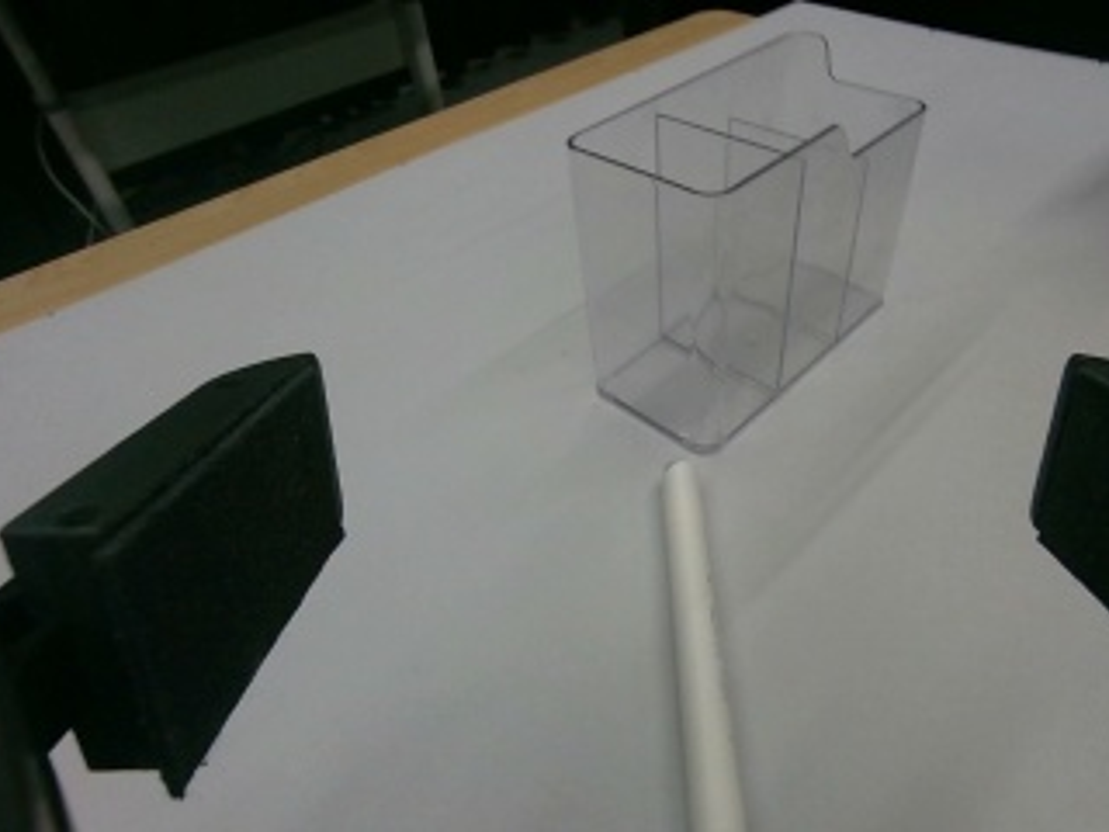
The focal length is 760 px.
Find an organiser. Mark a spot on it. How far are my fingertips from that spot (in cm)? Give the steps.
Where the fingertips would meet: at (697, 429), depth ≈ 11.2 cm
Organiser: at (739, 275), depth ≈ 22.9 cm
Ahead = object depth - fingertip depth = 22.9 - 11.2 = 11.7 cm
Right of the fingertips ≈ 2.3 cm
Down from the fingertips ≈ -4.5 cm
Distance = sqrt(ahead^2 + right^2 + down^2) = sqrt(11.7^2 + 2.3^2 + (-4.5)^2) = 12.7 cm
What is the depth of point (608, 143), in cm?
24.3
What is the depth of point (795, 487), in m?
0.262
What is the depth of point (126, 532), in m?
0.059
